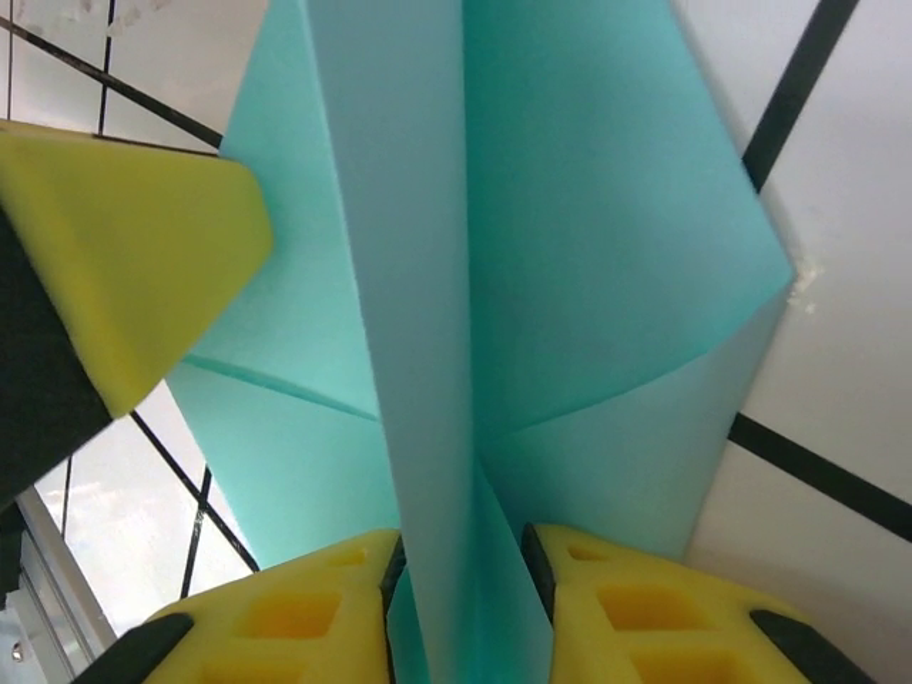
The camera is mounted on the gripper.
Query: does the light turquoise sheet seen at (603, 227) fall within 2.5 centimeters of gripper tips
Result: no
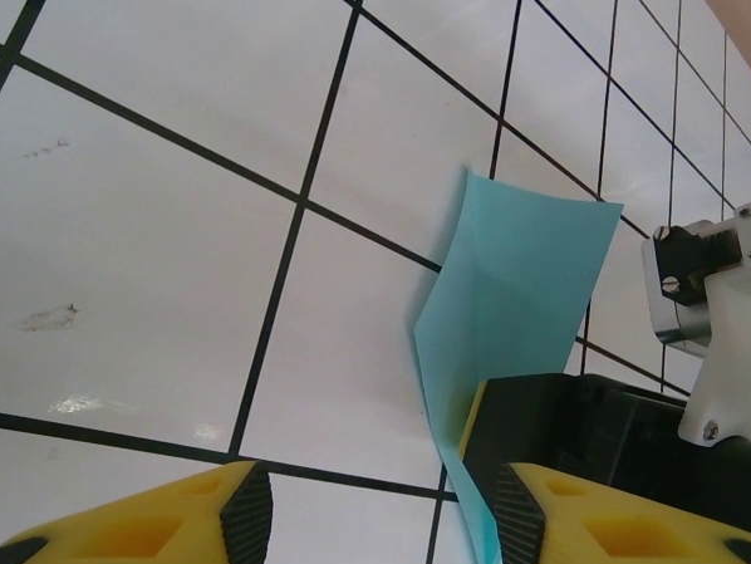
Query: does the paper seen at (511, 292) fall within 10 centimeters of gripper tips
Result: no
